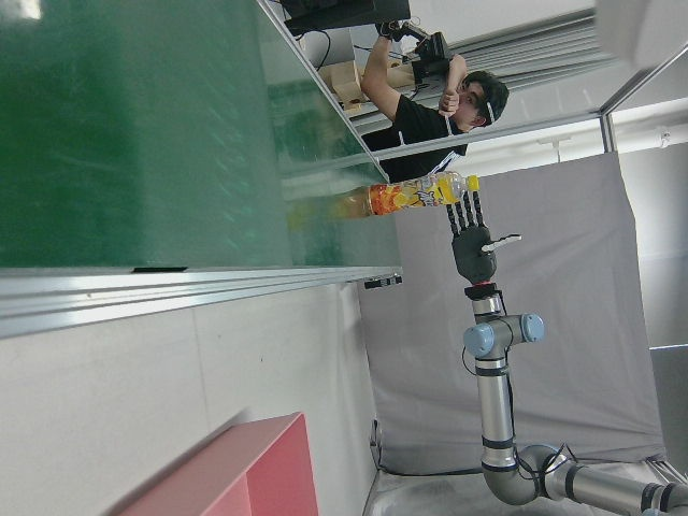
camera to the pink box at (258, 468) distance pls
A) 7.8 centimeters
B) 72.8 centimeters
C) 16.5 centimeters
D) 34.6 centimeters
B) 72.8 centimeters
